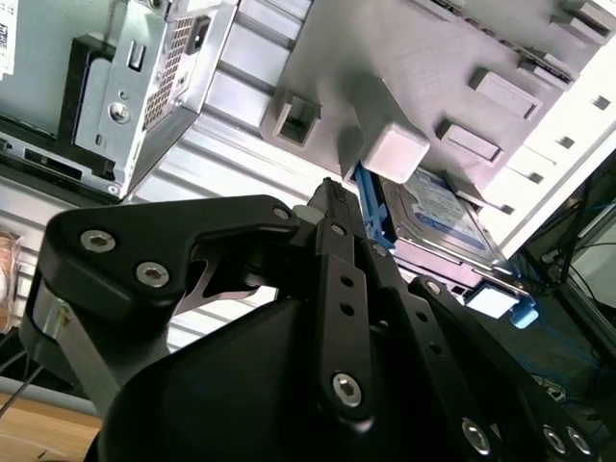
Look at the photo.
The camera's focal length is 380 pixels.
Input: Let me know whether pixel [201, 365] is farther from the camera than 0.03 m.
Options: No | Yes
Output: Yes
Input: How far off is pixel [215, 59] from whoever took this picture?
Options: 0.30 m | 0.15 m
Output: 0.30 m
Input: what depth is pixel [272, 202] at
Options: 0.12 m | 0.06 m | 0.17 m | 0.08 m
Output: 0.12 m
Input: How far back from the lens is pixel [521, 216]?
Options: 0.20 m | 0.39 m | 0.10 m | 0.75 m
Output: 0.39 m
